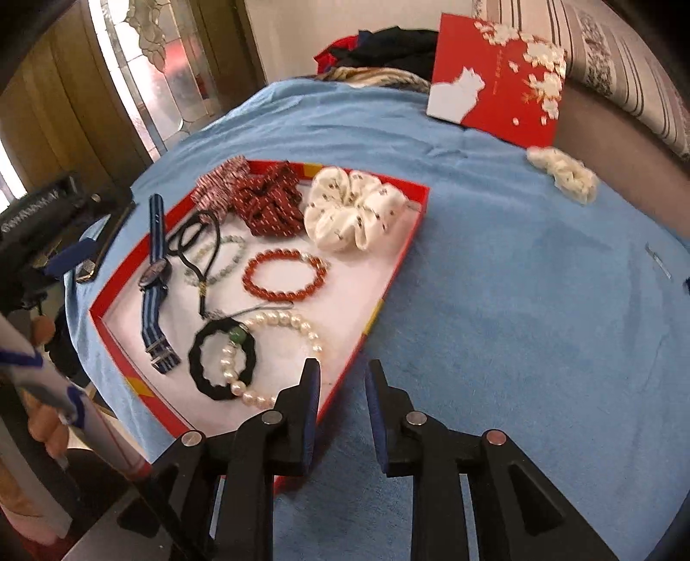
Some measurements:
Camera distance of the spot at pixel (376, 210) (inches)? 7.1 inches.
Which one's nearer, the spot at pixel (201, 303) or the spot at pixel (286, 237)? The spot at pixel (201, 303).
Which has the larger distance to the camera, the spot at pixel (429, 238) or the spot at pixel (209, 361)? The spot at pixel (429, 238).
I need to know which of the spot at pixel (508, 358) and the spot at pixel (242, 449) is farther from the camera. The spot at pixel (508, 358).
